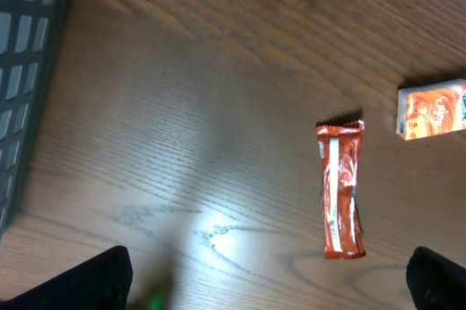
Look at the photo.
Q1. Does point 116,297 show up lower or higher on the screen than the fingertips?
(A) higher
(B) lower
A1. (B)

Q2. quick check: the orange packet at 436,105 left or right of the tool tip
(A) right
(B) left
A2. (A)

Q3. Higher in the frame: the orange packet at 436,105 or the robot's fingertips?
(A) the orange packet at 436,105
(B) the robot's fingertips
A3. (A)

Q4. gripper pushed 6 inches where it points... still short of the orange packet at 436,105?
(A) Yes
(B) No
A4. (A)

